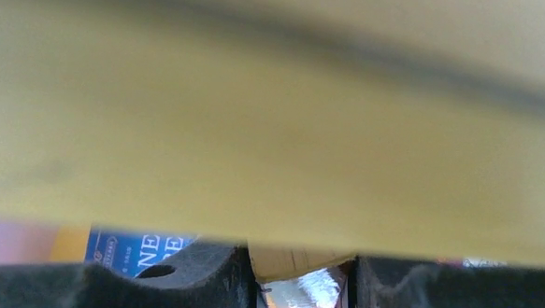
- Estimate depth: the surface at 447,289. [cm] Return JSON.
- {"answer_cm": 3.2}
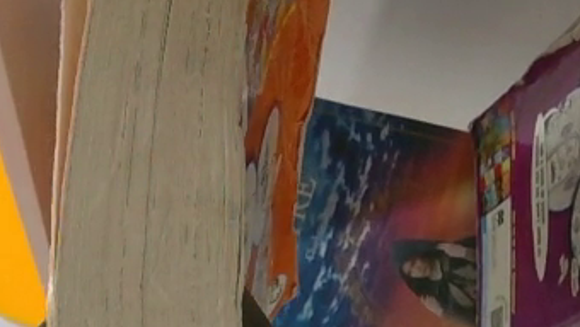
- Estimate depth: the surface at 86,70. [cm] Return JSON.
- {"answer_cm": 9.9}
